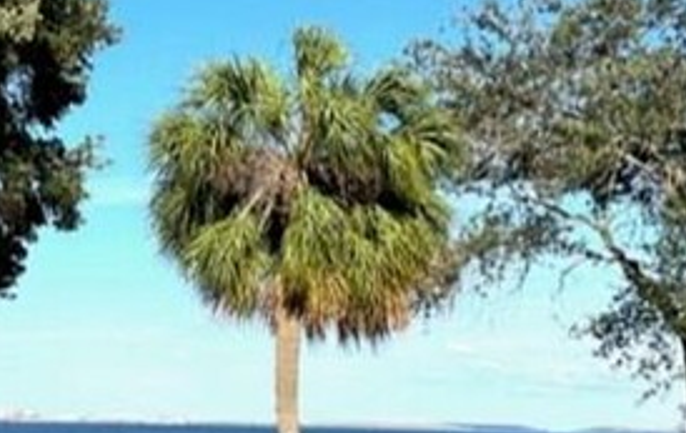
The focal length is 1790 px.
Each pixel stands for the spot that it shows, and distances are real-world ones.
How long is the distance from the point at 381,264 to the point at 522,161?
7.40 m

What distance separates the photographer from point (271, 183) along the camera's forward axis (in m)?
18.9

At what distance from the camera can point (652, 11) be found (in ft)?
83.1

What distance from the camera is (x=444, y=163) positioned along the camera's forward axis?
19.7m

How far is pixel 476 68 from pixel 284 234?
295 inches

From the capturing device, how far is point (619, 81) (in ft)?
81.7

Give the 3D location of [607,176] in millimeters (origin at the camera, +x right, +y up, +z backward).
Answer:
(3736, 574, -25607)

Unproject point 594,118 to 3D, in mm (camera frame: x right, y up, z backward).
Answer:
(3481, 1358, -24996)

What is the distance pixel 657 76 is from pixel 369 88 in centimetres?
672

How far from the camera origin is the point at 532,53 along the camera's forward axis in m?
25.4

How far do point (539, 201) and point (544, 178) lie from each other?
413mm

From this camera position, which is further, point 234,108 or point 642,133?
point 642,133

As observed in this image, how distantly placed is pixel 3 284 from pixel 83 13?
152 inches

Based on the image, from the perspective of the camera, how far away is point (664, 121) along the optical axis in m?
24.6

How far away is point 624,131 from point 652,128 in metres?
0.38

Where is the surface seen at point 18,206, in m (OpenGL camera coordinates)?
(-3.99, 0.12, -21.84)

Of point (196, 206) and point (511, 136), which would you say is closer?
point (196, 206)

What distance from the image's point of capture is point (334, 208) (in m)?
18.8

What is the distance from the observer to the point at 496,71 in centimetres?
2550

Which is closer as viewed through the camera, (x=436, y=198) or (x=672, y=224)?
(x=436, y=198)

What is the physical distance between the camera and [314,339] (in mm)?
19571
